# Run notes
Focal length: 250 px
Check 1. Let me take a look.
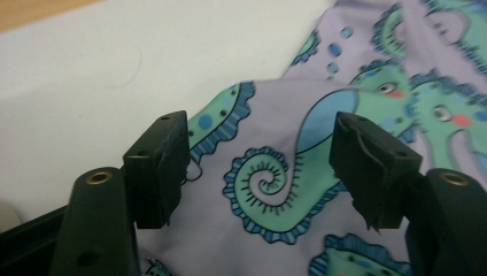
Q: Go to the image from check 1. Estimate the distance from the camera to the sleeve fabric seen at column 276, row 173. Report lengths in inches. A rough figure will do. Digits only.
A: 4
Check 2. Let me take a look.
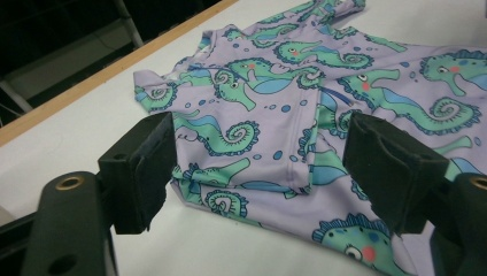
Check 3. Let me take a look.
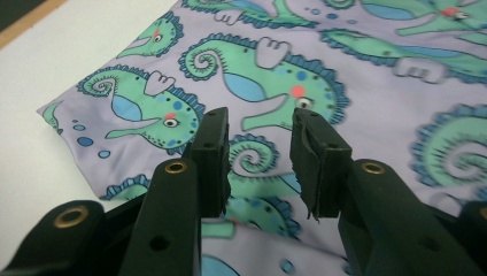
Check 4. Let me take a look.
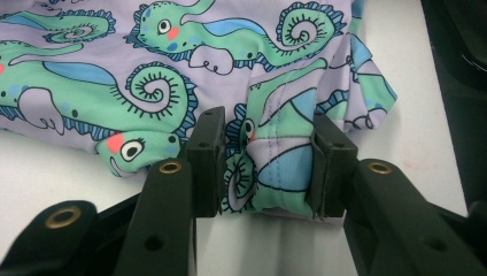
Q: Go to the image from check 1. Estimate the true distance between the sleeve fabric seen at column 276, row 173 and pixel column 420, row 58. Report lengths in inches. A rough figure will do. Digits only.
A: 4
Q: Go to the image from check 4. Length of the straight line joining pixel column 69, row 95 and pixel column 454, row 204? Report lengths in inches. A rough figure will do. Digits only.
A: 7
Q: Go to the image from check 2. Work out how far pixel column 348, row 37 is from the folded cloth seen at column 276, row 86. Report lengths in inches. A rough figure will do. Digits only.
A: 6
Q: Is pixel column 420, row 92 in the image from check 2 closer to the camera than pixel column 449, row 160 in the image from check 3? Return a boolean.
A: false
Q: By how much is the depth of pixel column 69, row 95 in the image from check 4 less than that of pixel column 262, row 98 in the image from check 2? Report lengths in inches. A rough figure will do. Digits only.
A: 5
